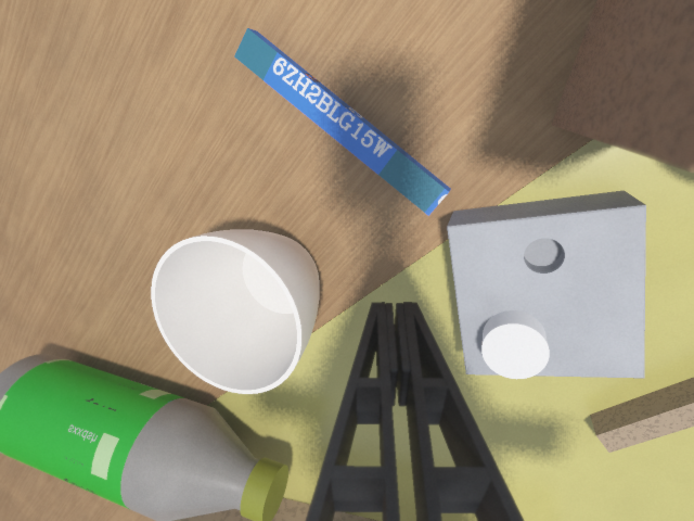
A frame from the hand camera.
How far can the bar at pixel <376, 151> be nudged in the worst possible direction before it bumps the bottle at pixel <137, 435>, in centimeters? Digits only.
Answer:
15.6
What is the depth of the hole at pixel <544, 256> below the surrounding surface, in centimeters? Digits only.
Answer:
0.8
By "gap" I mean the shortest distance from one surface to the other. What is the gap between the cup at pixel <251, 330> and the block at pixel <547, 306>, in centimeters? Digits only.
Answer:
5.8
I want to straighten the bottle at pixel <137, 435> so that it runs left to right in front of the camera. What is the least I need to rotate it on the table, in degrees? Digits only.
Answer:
4
